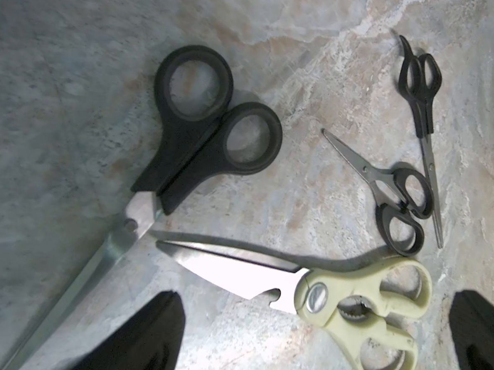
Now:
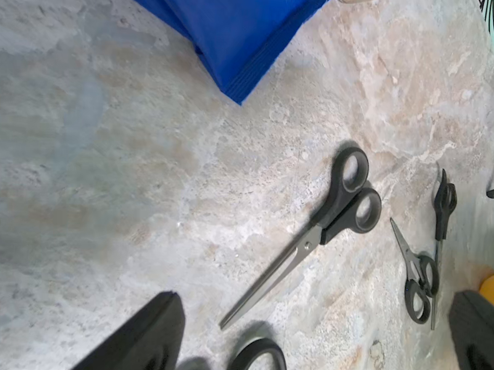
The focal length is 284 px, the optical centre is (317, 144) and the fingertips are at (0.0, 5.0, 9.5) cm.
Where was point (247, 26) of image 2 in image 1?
out of view
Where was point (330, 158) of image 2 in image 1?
[142, 79]
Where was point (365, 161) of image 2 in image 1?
[222, 64]
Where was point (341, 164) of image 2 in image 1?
[163, 81]
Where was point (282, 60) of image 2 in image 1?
out of view
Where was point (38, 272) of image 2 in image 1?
out of view
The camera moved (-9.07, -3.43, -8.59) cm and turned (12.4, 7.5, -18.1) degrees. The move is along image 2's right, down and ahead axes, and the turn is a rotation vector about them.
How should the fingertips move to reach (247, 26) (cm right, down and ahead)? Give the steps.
Same point in image 1: out of view, so can't triangulate
Depth ≈ 13.8 cm
Right of the camera ≈ -3.4 cm
Down from the camera ≈ -5.4 cm
From the fingertips = (right, down, depth) - fingertips = (-3.4, -5.4, 13.8) - (0.0, 5.0, 9.5) = (-3.4, -10.4, 4.3) cm
Between the fingers? no
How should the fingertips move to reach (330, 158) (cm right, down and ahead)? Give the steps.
Same point in image 1: (142, 79)
Lens distortion: small
Without the rotation = (142, 79) rotated by (-12.4, -7.5, 18.1) degrees = (118, 79)
Shift in x = 118 - 330 = -212 px
Pixels from centre = 118 - 317 = -199 px
Depth = (focal length * move right - pixels from centre * move ahead) / shift = (284 * (-9.07) - (-199) * (-8.59)) / (-212) = (-2575.88 - 1709.41) / (-212) = -4285.29 / (-212) = 20.2 cm
Right of the camera = (x - centre x) * depth / focal length = (330 - 317) * 20.2 / 284 = 0.9 cm
Down from the camera = (y - centre y) * depth / focal length = (158 - 144) * 20.2 / 284 = 1.0 cm
From the fingertips = (right, down, depth) - fingertips = (0.9, 1.0, 20.2) - (0.0, 5.0, 9.5) = (0.9, -4.0, 10.7) cm
Between the fingers? no
